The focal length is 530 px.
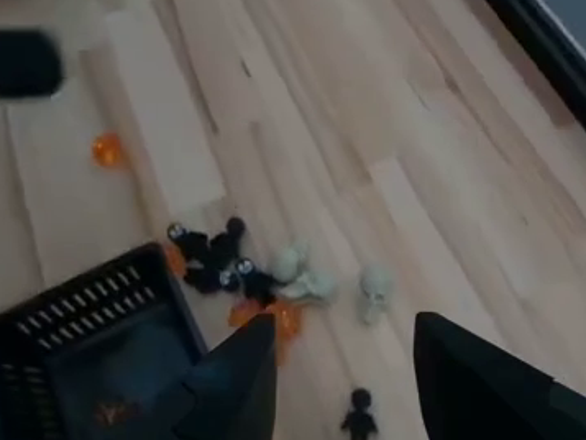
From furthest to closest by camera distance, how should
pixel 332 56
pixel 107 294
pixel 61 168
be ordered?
pixel 332 56, pixel 61 168, pixel 107 294

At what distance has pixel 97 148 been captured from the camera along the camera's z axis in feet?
1.300

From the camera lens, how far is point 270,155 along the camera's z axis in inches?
15.32

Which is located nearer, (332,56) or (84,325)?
(84,325)

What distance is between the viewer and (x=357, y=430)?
0.965ft

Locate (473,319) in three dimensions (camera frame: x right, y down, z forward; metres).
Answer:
(0.112, 0.062, 0.328)

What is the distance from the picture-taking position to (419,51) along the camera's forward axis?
0.426m

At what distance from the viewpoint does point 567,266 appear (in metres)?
0.341

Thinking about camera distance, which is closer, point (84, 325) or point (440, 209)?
point (84, 325)

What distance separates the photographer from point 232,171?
384 mm

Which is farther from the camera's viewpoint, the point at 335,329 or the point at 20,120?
the point at 20,120

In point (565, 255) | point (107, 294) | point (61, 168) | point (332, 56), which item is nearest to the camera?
point (107, 294)

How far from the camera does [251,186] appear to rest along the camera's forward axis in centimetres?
37.8

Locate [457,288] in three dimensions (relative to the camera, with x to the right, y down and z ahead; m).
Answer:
(0.104, 0.043, 0.338)

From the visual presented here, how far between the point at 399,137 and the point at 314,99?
0.071 metres

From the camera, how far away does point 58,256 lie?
0.359 meters

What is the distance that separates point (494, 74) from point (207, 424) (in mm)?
411

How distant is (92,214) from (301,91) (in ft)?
0.585

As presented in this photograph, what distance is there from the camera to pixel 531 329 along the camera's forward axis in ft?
1.064

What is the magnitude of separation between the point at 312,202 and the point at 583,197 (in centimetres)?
18.4

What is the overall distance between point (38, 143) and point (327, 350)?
0.867ft

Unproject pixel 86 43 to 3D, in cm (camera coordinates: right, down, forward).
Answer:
(-17.1, -14.5, 44.6)

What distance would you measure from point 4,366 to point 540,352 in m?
0.310
